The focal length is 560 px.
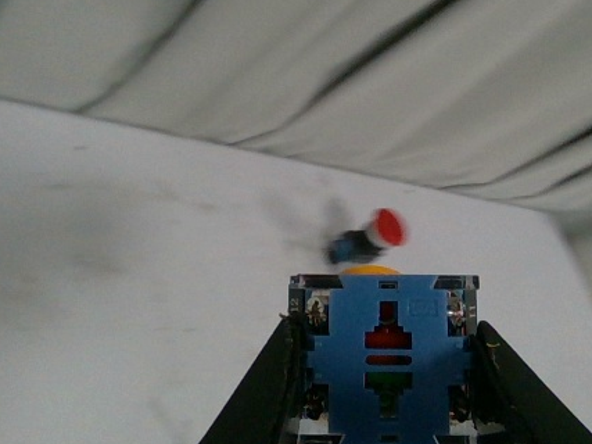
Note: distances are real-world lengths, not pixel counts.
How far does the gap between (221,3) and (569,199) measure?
0.663 m

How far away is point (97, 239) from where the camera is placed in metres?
0.390

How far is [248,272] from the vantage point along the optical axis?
0.459 meters

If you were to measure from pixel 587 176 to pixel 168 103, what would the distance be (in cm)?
56.7

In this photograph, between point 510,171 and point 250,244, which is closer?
point 250,244

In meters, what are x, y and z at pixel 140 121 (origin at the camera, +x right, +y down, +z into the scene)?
(-0.120, -0.078, 0.434)

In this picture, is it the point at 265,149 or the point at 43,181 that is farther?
the point at 265,149

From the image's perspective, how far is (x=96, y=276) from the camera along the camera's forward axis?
377mm

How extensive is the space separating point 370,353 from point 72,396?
0.956ft

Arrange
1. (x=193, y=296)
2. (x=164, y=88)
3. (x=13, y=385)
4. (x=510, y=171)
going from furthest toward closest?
(x=510, y=171), (x=193, y=296), (x=164, y=88), (x=13, y=385)

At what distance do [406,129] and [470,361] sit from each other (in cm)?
44.8

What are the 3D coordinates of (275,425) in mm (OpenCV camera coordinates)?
(-3, 27, 73)

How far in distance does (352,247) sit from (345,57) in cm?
17.6

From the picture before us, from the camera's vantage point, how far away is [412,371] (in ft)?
0.302

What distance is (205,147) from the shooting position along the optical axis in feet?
1.618

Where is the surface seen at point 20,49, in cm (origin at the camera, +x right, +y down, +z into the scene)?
(-16.5, -10.4, 33.7)

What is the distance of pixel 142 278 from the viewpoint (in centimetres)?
39.8

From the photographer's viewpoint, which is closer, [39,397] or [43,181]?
[39,397]

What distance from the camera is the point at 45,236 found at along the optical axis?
36.8 centimetres

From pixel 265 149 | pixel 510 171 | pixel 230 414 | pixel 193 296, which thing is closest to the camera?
pixel 230 414

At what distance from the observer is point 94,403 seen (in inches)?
13.38

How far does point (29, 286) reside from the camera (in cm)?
34.8

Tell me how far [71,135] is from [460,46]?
0.970ft
